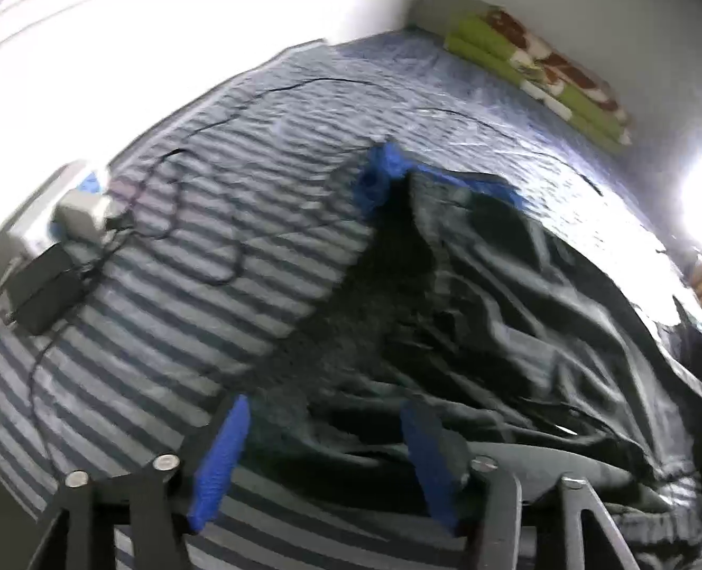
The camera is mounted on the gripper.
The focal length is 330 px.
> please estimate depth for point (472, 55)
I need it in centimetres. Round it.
106 cm
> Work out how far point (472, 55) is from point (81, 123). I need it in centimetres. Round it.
141 cm
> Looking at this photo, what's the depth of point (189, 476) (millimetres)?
63 mm
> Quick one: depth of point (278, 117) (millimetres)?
414 mm
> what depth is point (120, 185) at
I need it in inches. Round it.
11 in
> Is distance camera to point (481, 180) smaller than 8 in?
no
